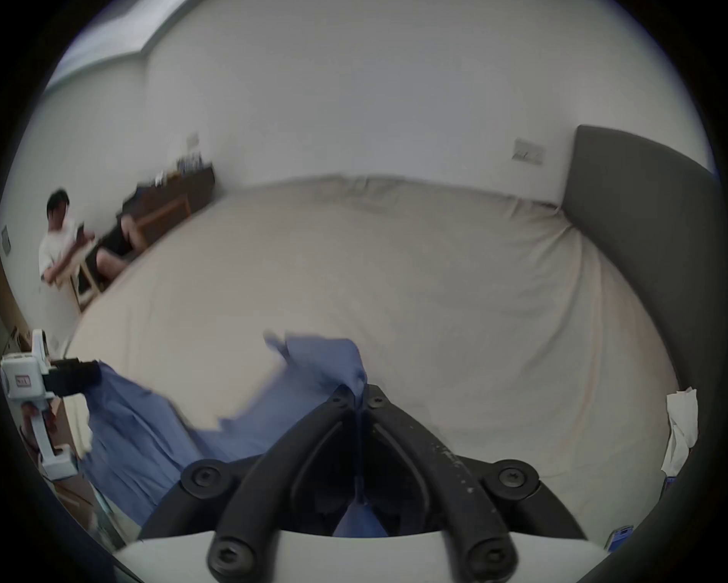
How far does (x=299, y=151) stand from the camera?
104.4 cm

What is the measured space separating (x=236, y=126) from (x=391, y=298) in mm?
1508

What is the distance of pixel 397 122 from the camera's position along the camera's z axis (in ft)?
2.756

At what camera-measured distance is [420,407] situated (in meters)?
0.228

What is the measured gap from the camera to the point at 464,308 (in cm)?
33.9

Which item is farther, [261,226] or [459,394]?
[261,226]

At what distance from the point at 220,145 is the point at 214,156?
0.369 ft

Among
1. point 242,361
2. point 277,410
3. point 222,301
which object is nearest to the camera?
point 277,410

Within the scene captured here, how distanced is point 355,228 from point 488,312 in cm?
40.0

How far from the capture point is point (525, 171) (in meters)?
0.786

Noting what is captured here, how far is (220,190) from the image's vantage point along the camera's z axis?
132.1 centimetres

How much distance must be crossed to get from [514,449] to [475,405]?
79 mm

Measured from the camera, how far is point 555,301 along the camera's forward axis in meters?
0.327

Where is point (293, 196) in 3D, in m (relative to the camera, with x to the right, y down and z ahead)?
(-0.312, -0.419, 0.877)

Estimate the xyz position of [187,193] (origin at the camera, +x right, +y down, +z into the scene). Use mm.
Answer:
(-1198, -664, 1058)

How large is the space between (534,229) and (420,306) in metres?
0.582

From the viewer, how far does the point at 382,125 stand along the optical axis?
0.868 m

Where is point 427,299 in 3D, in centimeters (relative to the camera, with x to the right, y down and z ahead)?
(10.8, 1.3, 36.1)

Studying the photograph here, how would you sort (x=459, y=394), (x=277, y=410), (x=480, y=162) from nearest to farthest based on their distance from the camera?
1. (x=277, y=410)
2. (x=459, y=394)
3. (x=480, y=162)

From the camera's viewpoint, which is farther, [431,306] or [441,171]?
[441,171]

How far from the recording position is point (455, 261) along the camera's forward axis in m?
0.441

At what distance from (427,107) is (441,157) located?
0.262 meters

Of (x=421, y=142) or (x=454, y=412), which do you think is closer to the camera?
(x=454, y=412)
